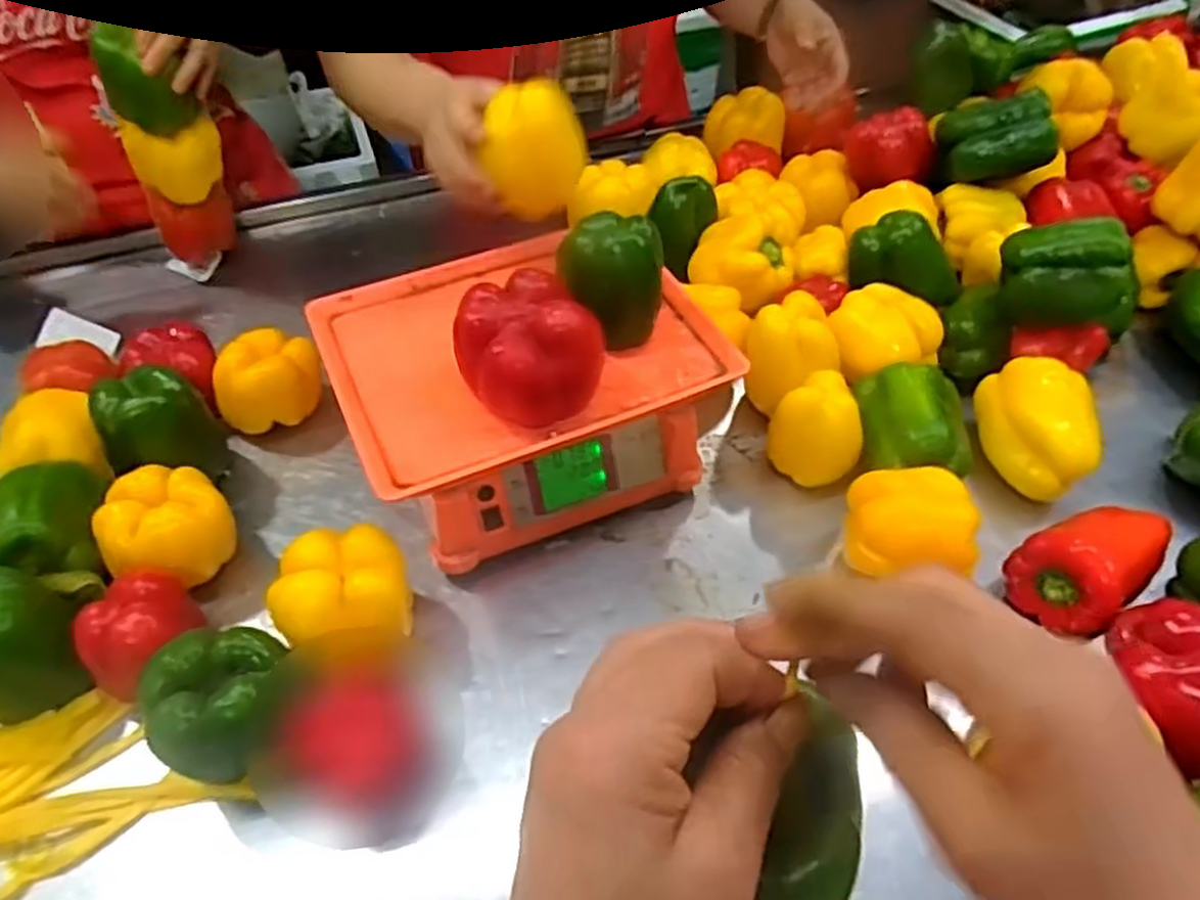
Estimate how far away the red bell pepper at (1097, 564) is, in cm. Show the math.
Endpoints: (1001, 568), (1160, 567)
True size ≈ 11.9 cm
Size in the image = sqrt((1160 - 1001)^2 + (568 - 567)^2) = 159 px
Focal length ≈ 810 px
Distance = focal length * true size / size in the image = 810 * 11.9 / 159 = 60.6 cm
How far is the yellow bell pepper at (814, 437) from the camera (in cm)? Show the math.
Endpoints: (814, 372), (814, 488)
True size ≈ 9.9 cm
Size in the image = 488 - 372 = 116 px
Distance = focal length * true size / size in the image = 810 * 9.9 / 116 = 69.1 cm
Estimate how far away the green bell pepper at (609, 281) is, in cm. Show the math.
Endpoints: (609, 212), (610, 351)
True size ≈ 10.9 cm
Size in the image = sqrt((610 - 609)^2 + (351 - 212)^2) = 139 px
Distance = focal length * true size / size in the image = 810 * 10.9 / 139 = 63.5 cm
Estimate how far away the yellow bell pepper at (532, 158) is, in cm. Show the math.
Endpoints: (532, 79), (532, 221)
True size ≈ 11.0 cm
Size in the image = 221 - 79 = 142 px
Distance = focal length * true size / size in the image = 810 * 11.0 / 142 = 62.7 cm
